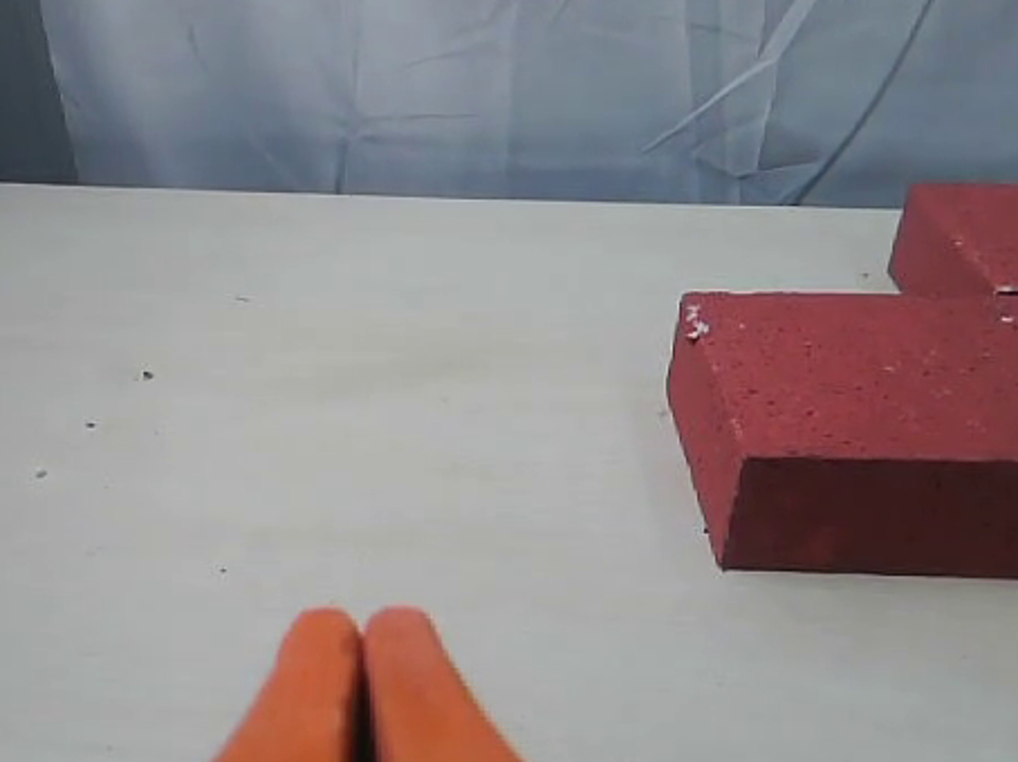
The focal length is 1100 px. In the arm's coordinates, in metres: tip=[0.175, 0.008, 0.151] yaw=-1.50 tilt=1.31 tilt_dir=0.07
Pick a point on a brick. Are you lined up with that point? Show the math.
Brick: at (868, 431)
Where the gripper would land if it went straight down: below the picture
Error right in the picture ≈ 0.175 m
Error up in the picture ≈ 0.217 m
Picture right, in the arm's axes = (cos(yaw), sin(yaw)) = (cos(-1.50), sin(-1.50)) = (0.071, -0.997)
Picture up, in the arm's axes = (-sin(yaw), cos(yaw)) = (0.997, 0.071)
Move = error right · picture right + error up · picture up = 0.175 · (0.071, -0.997) + 0.217 · (0.997, 0.071) = (0.229, -0.159) m
Target = tip + move = (0.175, 0.008) + (0.229, -0.159) = (0.404, -0.151) m
Distance to move = √(0.229² + (-0.159)²) = 0.279 m
Lined up (within 0.02 m)? 0.279 ≥ 0.02, so no
